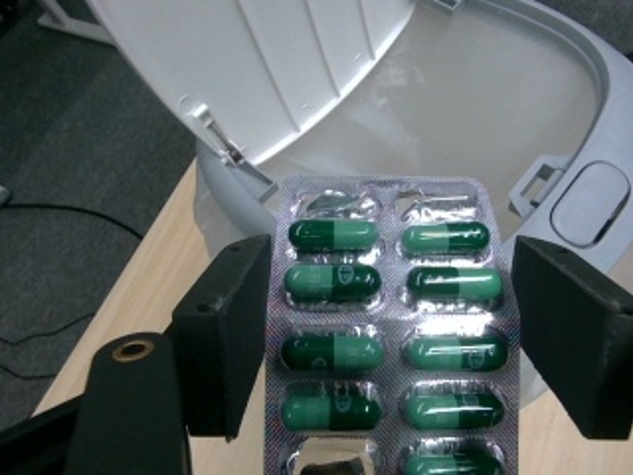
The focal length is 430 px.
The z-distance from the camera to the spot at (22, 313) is 1.340 meters.
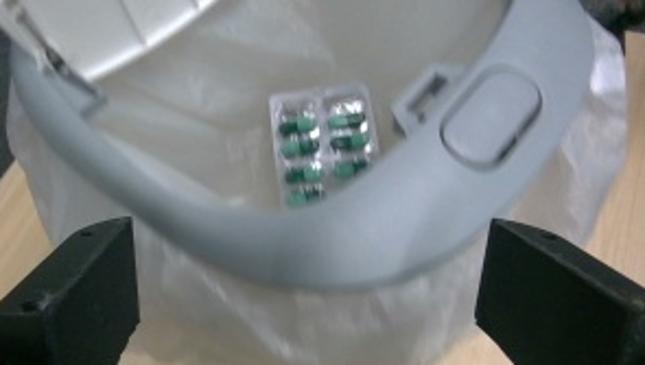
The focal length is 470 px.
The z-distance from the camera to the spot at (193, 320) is 0.142 meters.
